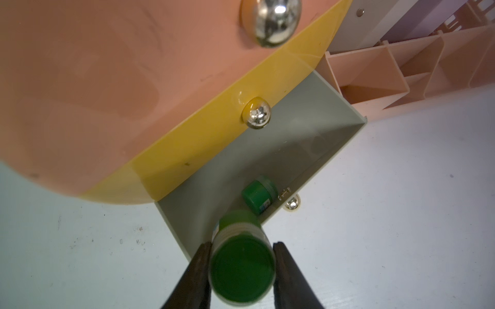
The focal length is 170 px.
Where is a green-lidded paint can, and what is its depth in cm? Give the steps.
Pixel: (241, 277)
Edges: (210, 257), (274, 257)
Apparent size = 274 - 210 = 64 px
Real size ≈ 2.8 cm
Distance from the camera = focal length * real size / apparent size = 170 * 2.8 / 64 = 7.4 cm
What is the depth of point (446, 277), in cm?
24.0
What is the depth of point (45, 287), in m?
0.215
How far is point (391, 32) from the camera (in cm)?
23.8
